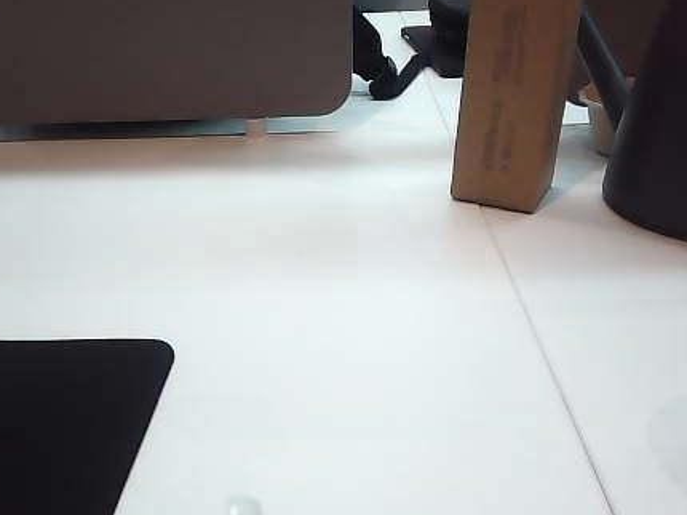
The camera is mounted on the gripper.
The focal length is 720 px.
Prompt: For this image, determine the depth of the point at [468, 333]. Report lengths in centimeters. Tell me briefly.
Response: From where the picture was taken, the point at [468, 333] is about 42.7 centimeters away.

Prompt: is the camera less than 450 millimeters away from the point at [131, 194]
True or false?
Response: False.

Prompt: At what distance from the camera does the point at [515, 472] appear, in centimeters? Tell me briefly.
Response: In this image, the depth of the point at [515, 472] is roughly 32.6 centimeters.

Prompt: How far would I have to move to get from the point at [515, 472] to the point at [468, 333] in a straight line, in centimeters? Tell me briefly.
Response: distance from the point at [515, 472] to the point at [468, 333] is roughly 11.3 centimeters

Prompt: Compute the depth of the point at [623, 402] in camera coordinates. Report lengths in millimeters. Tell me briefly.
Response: From the lens, the point at [623, 402] is about 370 millimeters away.

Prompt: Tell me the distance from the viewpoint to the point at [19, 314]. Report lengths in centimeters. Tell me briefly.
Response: From where the picture was taken, the point at [19, 314] is about 44.7 centimeters away.

